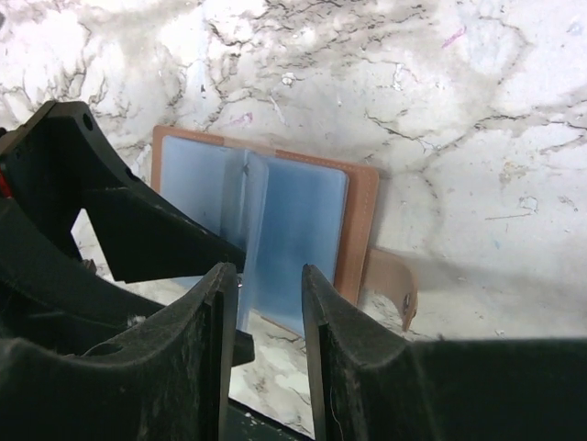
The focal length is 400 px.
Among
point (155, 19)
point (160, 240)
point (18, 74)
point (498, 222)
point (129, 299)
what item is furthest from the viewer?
point (18, 74)

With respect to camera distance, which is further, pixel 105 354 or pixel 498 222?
pixel 498 222

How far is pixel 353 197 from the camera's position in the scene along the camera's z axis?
0.202m

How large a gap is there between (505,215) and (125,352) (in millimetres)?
161

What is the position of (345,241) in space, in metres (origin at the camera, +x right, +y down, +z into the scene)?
(0.027, 0.011, 0.208)

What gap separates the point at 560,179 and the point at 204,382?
0.154 meters

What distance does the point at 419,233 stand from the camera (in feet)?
0.631

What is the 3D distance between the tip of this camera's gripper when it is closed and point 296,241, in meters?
0.070

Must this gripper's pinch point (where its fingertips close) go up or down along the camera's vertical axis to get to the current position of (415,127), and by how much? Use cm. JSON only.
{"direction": "up", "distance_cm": 6.3}

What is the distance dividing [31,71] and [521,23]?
367mm

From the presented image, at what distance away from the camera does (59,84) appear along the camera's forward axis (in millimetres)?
318

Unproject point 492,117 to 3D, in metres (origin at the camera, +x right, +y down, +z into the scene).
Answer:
(0.083, -0.043, 0.168)

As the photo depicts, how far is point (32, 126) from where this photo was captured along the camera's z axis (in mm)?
155

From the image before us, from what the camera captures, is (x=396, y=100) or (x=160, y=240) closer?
(x=396, y=100)

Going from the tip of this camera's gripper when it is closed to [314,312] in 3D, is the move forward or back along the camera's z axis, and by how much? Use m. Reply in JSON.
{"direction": "back", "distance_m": 0.051}

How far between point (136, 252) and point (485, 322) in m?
0.176

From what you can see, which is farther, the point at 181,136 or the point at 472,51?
the point at 181,136

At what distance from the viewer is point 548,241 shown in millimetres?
166

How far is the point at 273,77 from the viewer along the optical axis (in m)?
0.217

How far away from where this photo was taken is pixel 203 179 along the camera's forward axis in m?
0.241

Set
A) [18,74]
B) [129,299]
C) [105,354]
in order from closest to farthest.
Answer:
[105,354]
[129,299]
[18,74]

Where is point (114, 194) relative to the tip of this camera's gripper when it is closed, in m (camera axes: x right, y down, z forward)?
(-0.076, -0.032, 0.037)

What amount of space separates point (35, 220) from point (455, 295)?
184 mm

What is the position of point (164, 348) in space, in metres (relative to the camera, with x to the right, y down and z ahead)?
(-0.023, 0.023, 0.070)

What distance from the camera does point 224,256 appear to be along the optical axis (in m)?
0.220

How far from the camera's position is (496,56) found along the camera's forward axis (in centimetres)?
16.3
